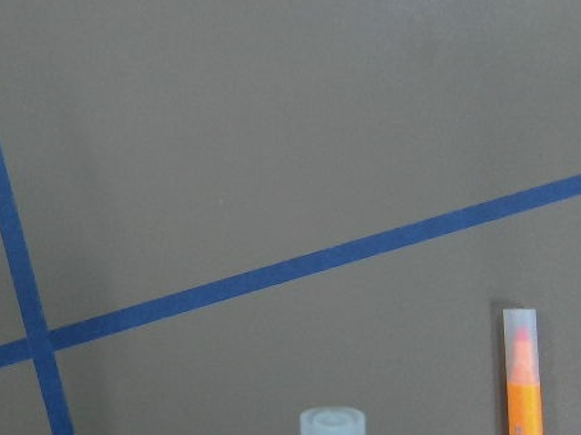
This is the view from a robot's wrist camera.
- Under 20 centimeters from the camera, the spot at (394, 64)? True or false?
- False
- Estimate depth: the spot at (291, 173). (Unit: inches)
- Approximately 12 inches
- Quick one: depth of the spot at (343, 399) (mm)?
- Approximately 290 millimeters
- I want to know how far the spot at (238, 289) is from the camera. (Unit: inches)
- Approximately 11 inches
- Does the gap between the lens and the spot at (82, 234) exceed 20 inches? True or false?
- False
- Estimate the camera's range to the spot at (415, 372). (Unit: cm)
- Approximately 29 centimeters
